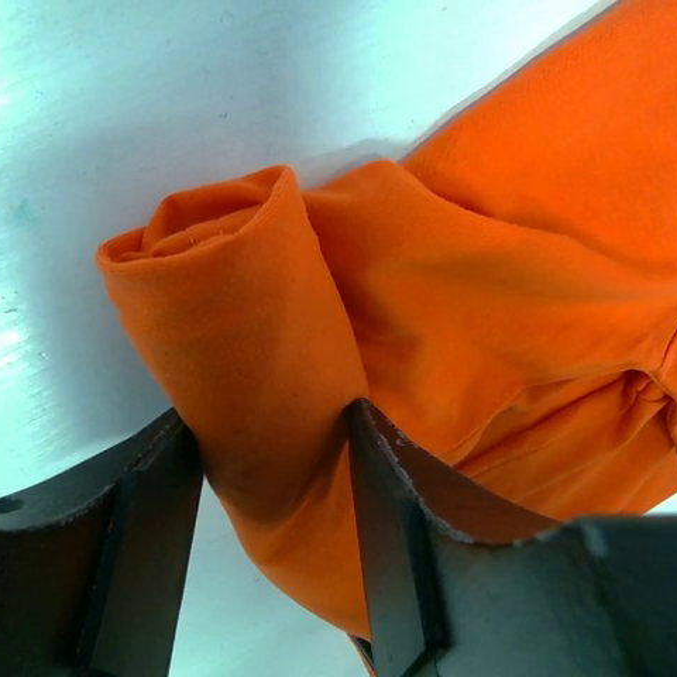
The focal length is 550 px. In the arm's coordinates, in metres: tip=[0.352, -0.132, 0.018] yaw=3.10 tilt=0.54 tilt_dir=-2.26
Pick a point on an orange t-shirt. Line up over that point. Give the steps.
Orange t-shirt: at (531, 288)
Going straight down, the gripper lands at: (276, 407)
Gap right in the image ≈ 0.075 m
Gap up in the image ≈ 0.027 m
Image right, in the arm's axes = (cos(yaw), sin(yaw)) = (cos(3.10), sin(3.10)) = (-0.999, 0.042)
Image up, in the arm's axes = (-sin(yaw), cos(yaw)) = (-0.042, -0.999)
Move = gap right × image right + gap up × image up = 0.075 × (-0.999, 0.042) + 0.027 × (-0.042, -0.999) = (-0.076, -0.024) m
New position = tip + move = (0.352, -0.132) + (-0.076, -0.024) = (0.276, -0.156) m
Length of the move = √((-0.076)² + (-0.024)²) = 0.080 m
Lined up to begin with (within 0.02 m)? 0.080 ≥ 0.02, so no
